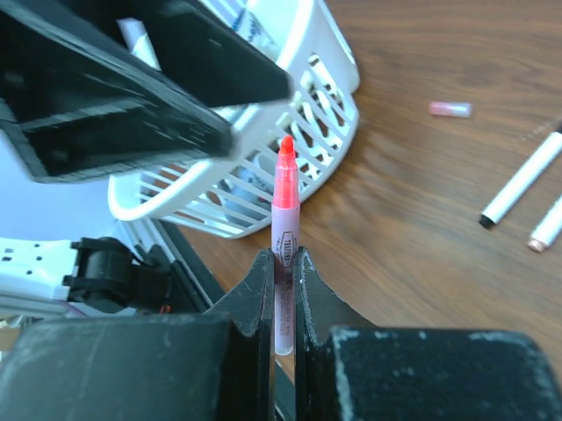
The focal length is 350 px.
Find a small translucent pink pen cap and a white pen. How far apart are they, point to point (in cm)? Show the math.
Small translucent pink pen cap: pixel (437, 109), depth ≈ 35.6 cm
White pen: pixel (533, 167), depth ≈ 28.2 cm
Gap across the image ≈ 8.5 cm
Depth gap = 35.6 - 28.2 = 7.4 cm
Straight-line distance = sqrt(gap across the image^2 + depth gap^2) = sqrt(8.5^2 + 7.4^2) = 11.3 cm
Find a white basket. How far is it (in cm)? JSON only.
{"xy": [215, 190], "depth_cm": 34.6}
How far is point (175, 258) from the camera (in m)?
0.568
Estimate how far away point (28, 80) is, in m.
0.123
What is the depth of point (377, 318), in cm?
32.6
